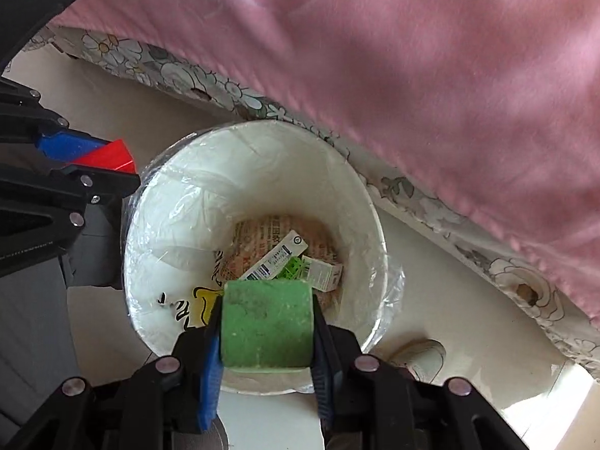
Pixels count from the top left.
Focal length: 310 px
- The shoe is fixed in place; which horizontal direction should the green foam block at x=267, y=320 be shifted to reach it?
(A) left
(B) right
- (B)
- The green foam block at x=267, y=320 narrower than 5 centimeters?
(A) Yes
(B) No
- (A)
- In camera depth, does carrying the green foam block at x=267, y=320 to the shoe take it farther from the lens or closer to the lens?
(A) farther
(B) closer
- (A)
